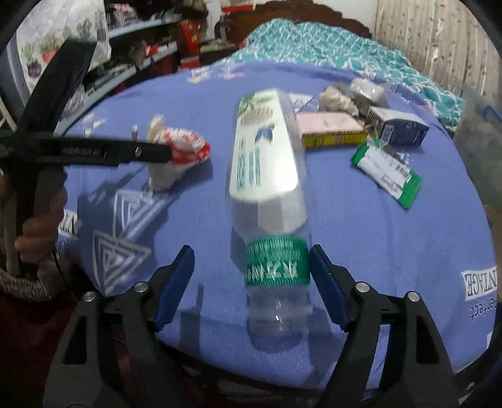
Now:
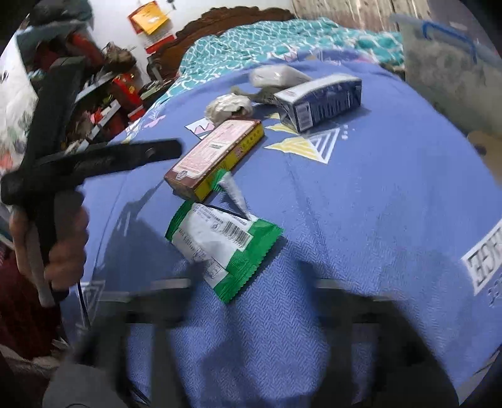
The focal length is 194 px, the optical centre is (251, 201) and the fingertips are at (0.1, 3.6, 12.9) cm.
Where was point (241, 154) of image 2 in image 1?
[338, 142]
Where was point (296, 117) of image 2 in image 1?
[381, 132]
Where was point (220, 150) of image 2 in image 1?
[326, 128]
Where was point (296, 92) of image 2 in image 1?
[387, 114]
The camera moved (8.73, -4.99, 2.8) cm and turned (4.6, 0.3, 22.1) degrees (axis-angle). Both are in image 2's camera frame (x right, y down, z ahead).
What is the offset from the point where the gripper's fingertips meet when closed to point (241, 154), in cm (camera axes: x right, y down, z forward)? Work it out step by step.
Match in image 1: (338, 142)
Lens distortion: too large to triangulate
Estimated depth ≈ 20.7 cm
Right of the camera ≈ -1.1 cm
Down from the camera ≈ -5.2 cm
From the fingertips = (right, down, depth) - fingertips = (-1.1, -5.2, 20.7) - (0.1, 3.6, 12.9) = (-1.2, -8.8, 7.8) cm
Would closing now pinch that exact spot? no
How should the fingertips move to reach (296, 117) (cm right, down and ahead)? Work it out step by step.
Match in image 1: (381, 132)
Lens distortion: too large to triangulate
Estimated depth ≈ 20.4 cm
Right of the camera ≈ 5.2 cm
Down from the camera ≈ -9.7 cm
From the fingertips = (right, down, depth) - fingertips = (5.2, -9.7, 20.4) - (0.1, 3.6, 12.9) = (5.1, -13.3, 7.5) cm
Would closing now pinch that exact spot? no
